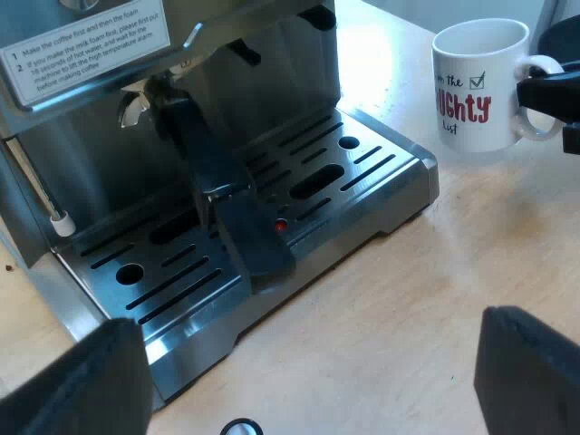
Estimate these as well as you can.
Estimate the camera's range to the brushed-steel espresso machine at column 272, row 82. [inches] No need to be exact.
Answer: 18 inches.
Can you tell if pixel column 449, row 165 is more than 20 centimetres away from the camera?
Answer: Yes.
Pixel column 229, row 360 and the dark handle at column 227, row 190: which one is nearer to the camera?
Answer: The dark handle at column 227, row 190.
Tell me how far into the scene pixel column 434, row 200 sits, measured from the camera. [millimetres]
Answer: 505 millimetres.
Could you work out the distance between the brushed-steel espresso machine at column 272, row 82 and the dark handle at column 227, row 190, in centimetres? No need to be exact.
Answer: 25 centimetres.
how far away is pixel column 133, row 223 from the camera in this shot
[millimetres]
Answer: 419 millimetres.
